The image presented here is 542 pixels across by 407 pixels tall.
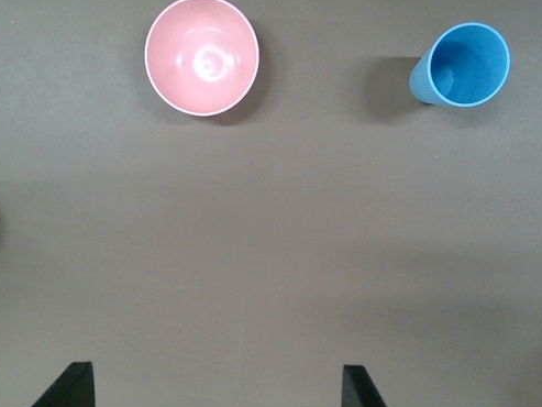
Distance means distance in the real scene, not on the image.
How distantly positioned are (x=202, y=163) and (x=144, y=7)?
0.212 m

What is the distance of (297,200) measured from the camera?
1.882 ft

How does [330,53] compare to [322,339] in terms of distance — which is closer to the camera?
[330,53]

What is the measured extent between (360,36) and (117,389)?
59.9 cm

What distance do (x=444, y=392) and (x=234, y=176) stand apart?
0.427 metres

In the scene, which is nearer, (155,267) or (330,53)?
(330,53)

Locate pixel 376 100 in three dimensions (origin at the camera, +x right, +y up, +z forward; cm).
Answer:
(13.4, 13.1, 55.6)

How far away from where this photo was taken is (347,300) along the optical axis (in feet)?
1.937

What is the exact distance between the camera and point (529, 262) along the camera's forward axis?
58.1 cm

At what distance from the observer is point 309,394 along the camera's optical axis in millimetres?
609

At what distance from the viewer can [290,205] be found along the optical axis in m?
0.574

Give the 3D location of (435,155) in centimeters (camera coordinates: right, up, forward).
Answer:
(21.3, 6.2, 56.4)

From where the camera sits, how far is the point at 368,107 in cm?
55.8

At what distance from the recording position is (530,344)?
595 millimetres

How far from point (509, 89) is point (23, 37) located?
63.2 cm

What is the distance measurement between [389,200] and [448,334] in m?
0.208

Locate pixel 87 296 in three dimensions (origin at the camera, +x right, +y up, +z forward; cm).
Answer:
(-26.5, -13.4, 59.4)

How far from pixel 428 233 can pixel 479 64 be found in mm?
216

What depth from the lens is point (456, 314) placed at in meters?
0.591

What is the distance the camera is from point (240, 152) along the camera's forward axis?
56.6 centimetres
